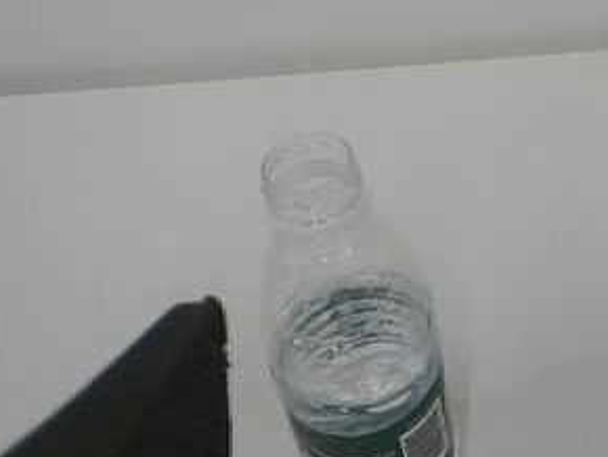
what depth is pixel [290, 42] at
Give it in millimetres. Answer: 645
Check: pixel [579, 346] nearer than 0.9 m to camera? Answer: yes
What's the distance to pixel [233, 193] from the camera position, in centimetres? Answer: 57.4
